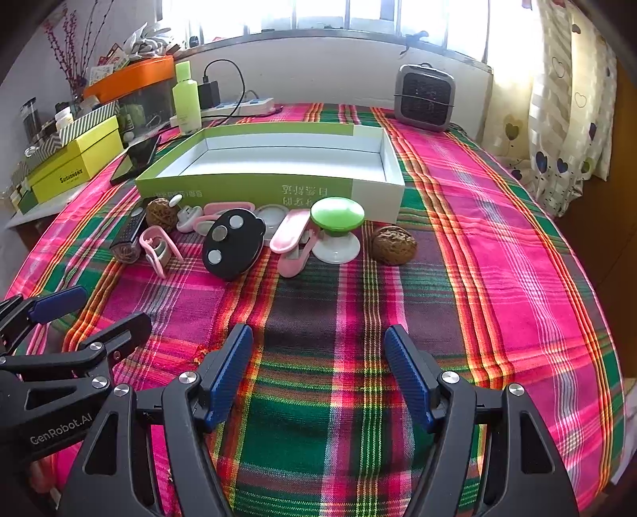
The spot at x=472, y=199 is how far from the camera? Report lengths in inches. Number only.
8.5

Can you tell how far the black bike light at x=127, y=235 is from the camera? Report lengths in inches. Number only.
5.8

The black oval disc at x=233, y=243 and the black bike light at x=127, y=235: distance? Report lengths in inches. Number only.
3.7

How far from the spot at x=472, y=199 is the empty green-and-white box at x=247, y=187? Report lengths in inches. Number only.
8.8

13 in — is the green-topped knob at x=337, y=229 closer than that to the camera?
Yep

